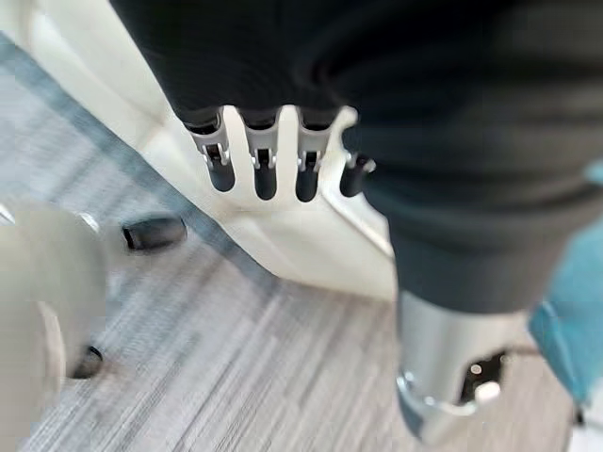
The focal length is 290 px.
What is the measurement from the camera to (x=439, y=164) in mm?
38

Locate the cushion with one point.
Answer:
(569,321)

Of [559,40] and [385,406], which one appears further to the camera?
[385,406]

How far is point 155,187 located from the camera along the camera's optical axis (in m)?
0.59

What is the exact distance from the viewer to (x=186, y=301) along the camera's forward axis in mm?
636

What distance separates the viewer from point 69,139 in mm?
519

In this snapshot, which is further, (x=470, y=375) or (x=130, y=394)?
(x=130, y=394)

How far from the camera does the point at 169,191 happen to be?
599 mm

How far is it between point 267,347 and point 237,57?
0.74 metres

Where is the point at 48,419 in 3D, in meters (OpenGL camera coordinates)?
(-0.480, -0.324, -0.535)

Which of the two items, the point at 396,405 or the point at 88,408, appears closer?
the point at 88,408

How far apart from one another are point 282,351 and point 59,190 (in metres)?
0.58

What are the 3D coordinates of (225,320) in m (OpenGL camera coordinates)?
(-0.191, -0.178, -0.682)

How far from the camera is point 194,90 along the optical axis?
8.0 cm

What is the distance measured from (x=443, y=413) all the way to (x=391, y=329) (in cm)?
91.9

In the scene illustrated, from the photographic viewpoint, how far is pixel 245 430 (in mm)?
731

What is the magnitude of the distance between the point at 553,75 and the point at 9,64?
74.2cm

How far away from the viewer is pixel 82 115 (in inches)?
20.63
